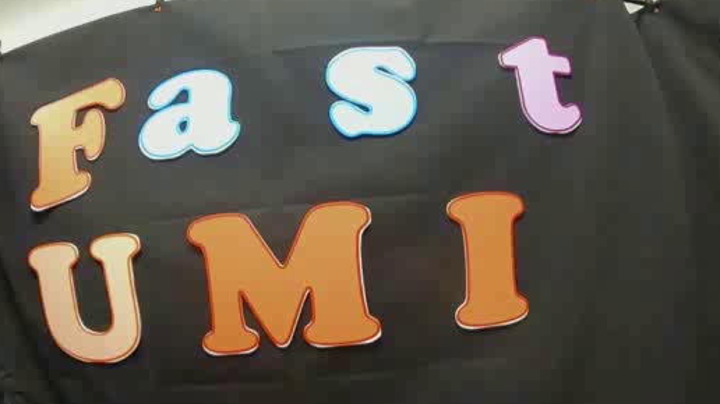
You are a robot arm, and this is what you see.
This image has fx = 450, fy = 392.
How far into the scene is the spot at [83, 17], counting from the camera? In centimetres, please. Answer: ~96.7 centimetres
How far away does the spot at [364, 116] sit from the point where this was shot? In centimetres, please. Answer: ~94.6 centimetres
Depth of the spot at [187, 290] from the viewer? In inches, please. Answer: ~33.6 inches
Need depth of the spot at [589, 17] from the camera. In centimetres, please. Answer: ~107.7 centimetres
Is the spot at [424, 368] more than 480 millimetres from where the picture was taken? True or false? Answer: True
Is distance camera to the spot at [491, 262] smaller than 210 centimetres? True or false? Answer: True
